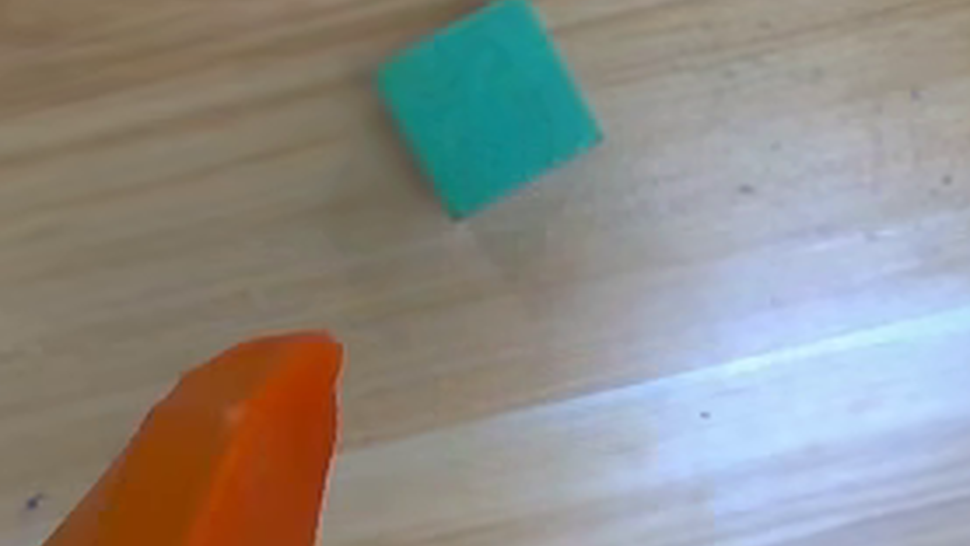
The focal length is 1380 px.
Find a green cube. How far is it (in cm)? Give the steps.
Pixel: (485, 96)
Edge pixels: (410, 148), (560, 65)
Size in the image = sqrt((560 - 410)^2 + (148 - 65)^2) = 171 px
Physical size ≈ 4.0 cm
Depth = focal length * physical size / size in the image = 1380 * 4.0 / 171 = 32.3 cm
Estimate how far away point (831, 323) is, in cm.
37.1
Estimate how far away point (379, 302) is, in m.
0.361
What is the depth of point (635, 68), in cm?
36.3
